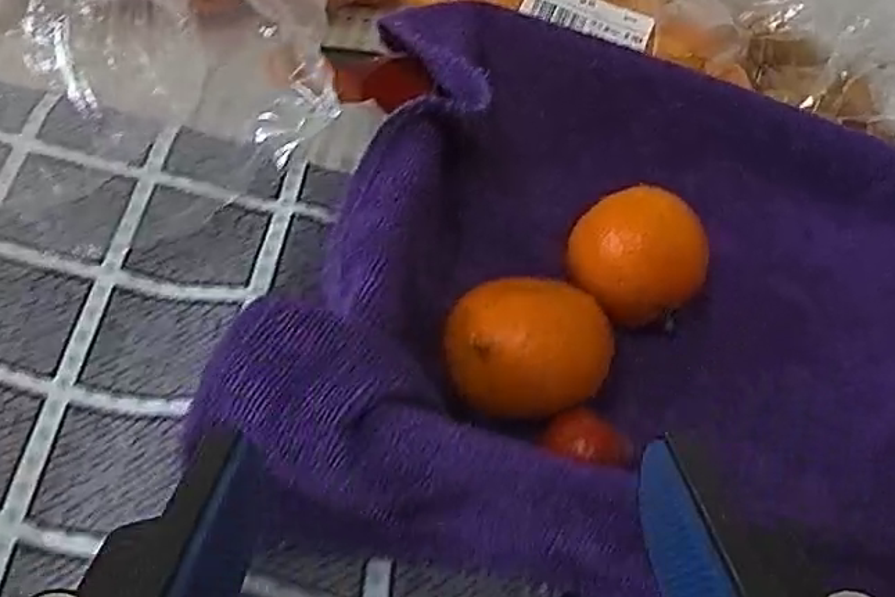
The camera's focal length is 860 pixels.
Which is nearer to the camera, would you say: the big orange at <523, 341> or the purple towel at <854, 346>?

big orange

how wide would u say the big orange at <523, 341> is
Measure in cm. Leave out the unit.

4.1

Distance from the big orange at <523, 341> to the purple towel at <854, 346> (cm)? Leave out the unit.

14.6

